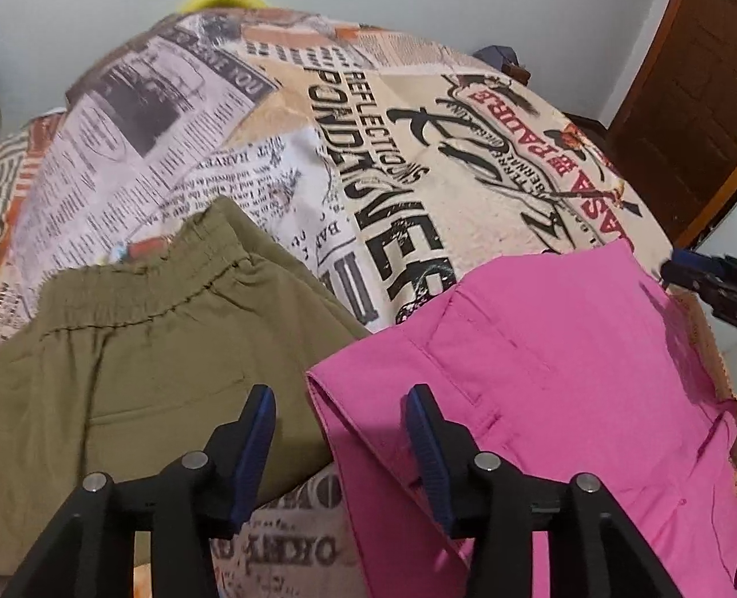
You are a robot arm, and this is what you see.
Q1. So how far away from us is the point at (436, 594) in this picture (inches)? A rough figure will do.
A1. That's 3 in.

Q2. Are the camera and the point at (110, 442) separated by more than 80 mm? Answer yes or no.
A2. yes

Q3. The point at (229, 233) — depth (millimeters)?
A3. 211 mm or so.

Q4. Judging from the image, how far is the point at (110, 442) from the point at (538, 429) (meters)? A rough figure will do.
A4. My estimate is 0.23 m.

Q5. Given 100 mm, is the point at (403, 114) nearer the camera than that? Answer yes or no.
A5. no

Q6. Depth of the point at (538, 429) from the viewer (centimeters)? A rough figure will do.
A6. The camera is 12 cm from the point at (538, 429).

